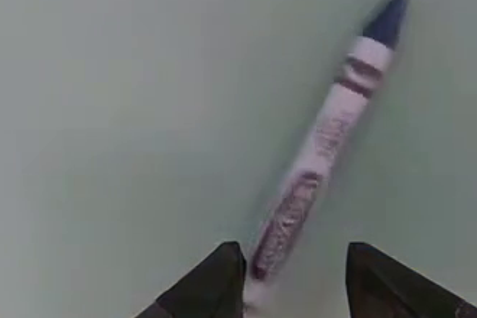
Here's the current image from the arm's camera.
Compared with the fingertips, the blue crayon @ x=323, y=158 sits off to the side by 5 mm right.
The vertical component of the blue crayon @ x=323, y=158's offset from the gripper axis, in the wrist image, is 27 mm up.
